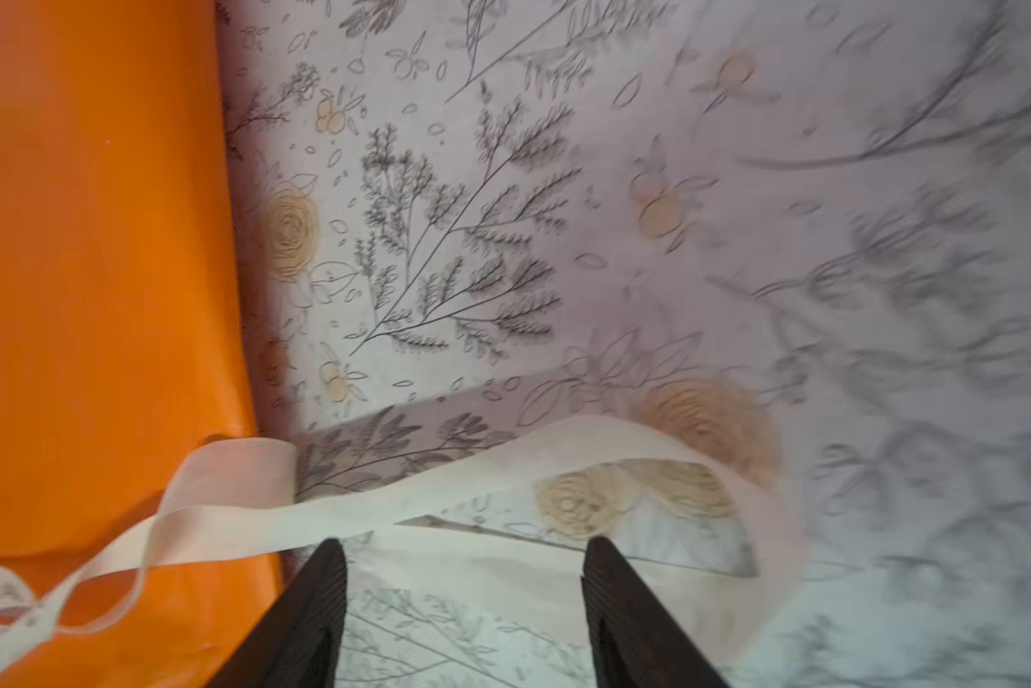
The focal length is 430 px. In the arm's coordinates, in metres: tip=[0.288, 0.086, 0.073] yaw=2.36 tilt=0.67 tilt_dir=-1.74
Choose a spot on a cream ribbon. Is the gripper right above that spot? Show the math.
Cream ribbon: at (226, 514)
Where the gripper would land: (533, 486)
Error right in the picture ≈ -0.116 m
Error up in the picture ≈ -0.015 m
Picture right, in the arm's axes = (cos(yaw), sin(yaw)) = (cos(2.36), sin(2.36)) = (-0.710, 0.704)
Picture up, in the arm's axes = (-sin(yaw), cos(yaw)) = (-0.704, -0.710)
Move = error right * picture right + error up * picture up = -0.116 * (-0.710, 0.704) + (-0.015) * (-0.704, -0.710) = (0.093, -0.071) m
Goal = tip + move = (0.288, 0.086) + (0.093, -0.071) = (0.381, 0.015) m
Distance to move = sqrt(0.093^2 + (-0.071)^2) = 0.117 m
Lined up (within 0.02 m)? 0.117 >= 0.02, so no
